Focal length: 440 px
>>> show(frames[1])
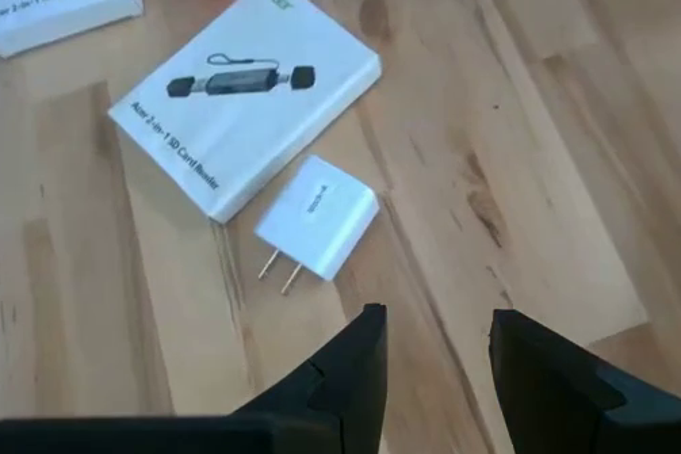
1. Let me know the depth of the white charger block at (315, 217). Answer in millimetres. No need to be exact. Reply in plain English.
The depth of the white charger block at (315, 217) is 192 millimetres.
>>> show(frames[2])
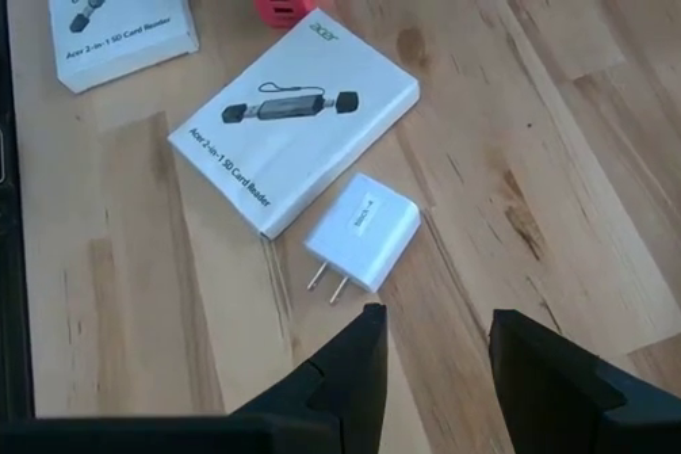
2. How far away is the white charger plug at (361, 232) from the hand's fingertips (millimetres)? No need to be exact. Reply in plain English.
The white charger plug at (361, 232) sits 101 millimetres from the gripper's fingertips.
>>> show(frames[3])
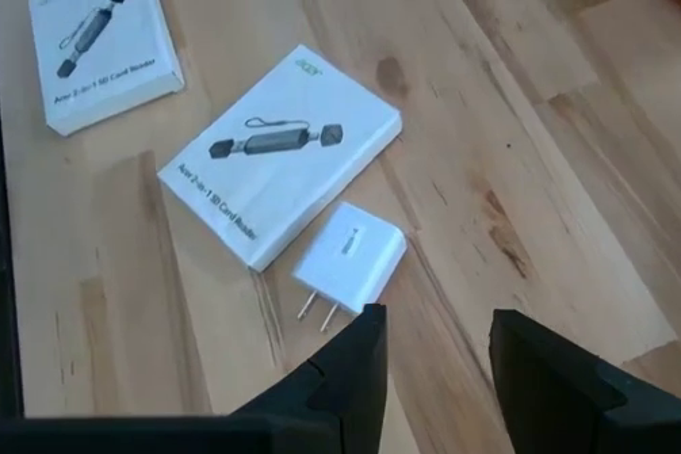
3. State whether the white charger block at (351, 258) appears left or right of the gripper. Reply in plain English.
The white charger block at (351, 258) is positioned to the gripper's left.
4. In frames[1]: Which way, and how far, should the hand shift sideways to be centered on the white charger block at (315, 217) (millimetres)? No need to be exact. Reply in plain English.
Relative to the jaws, the side-to-side position of the white charger block at (315, 217) is 49 millimetres to the left.
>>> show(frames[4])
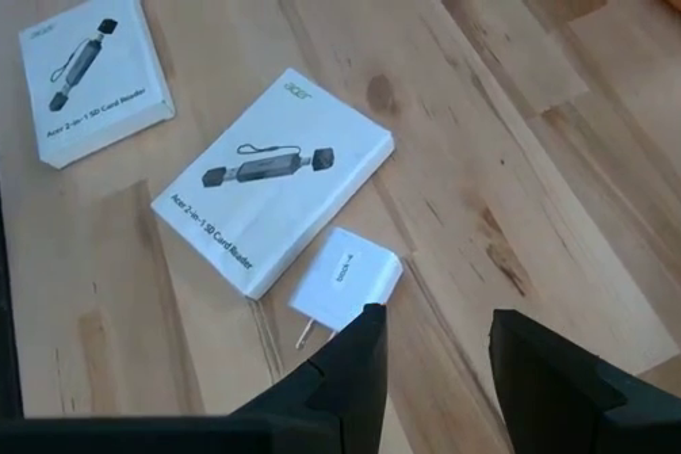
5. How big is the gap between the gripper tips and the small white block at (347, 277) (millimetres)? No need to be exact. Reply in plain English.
From the fingertips, the distance to the small white block at (347, 277) comes to 104 millimetres.
